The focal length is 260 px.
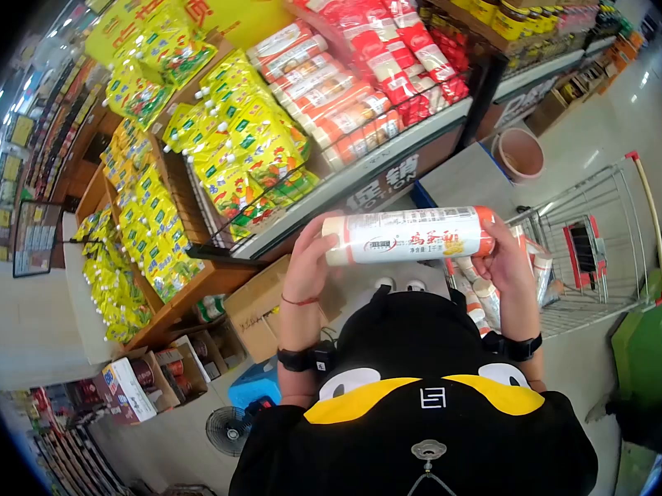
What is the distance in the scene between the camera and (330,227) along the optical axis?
346 millimetres

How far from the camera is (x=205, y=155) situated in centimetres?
70.4

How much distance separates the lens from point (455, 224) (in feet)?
0.985

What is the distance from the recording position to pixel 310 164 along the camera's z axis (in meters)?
0.757

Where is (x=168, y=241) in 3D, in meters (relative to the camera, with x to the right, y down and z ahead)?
(-0.609, -0.023, 0.807)

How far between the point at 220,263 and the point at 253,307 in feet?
1.059

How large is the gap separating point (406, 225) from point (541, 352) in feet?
1.024

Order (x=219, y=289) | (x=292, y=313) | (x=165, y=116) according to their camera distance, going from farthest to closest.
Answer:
(x=219, y=289) → (x=165, y=116) → (x=292, y=313)

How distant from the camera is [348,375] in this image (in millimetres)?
235

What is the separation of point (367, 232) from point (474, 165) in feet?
3.349

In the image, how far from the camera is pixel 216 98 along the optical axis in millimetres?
627

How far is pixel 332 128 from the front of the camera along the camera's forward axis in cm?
65.8

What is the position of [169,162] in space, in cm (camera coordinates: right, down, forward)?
(-61.3, -31.7, 77.8)

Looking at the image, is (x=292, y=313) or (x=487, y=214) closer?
(x=487, y=214)

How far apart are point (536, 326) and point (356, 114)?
0.670 m

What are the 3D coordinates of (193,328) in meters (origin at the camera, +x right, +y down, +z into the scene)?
(-0.810, 0.463, 1.277)

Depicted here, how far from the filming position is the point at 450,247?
31.1 cm

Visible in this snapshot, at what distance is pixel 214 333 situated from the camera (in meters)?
1.532

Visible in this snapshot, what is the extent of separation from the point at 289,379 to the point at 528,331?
381 millimetres

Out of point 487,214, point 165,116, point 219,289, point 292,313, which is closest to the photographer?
point 487,214

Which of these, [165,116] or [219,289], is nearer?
[165,116]

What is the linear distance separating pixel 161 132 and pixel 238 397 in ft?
3.646
